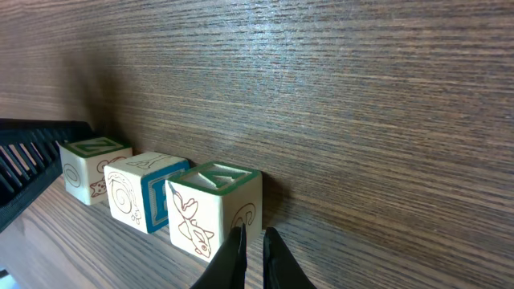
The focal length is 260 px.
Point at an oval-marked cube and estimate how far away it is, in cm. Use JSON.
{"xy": [214, 193], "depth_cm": 9.3}
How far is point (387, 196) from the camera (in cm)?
8.9
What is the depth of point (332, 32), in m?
0.09
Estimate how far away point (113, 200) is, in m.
0.13
